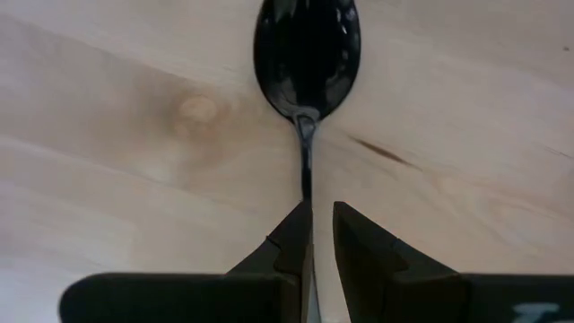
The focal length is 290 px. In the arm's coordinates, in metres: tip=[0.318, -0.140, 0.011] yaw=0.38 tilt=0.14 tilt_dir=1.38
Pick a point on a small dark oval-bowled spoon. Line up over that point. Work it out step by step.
Small dark oval-bowled spoon: pixel (308, 31)
Spot straight below the gripper: (308, 196)
Offset right in the picture ≈ -0.002 m
Offset up in the picture ≈ 0.067 m
Picture right, in the arm's axes = (cos(yaw), sin(yaw)) = (cos(0.38), sin(0.38)) = (0.929, 0.371)
Picture up, in the arm's axes = (-sin(yaw), cos(yaw)) = (-0.371, 0.929)
Move = offset right * picture right + offset up * picture up = -0.002 * (0.929, 0.371) + 0.067 * (-0.371, 0.929) = (-0.027, 0.062) m
Goal = tip + move = (0.318, -0.140) + (-0.027, 0.062) = (0.291, -0.078) m
Length of the move = sqrt((-0.027)^2 + 0.062^2) = 0.068 m
Lined up before the move (within 0.02 m)? 0.068 >= 0.02, so no
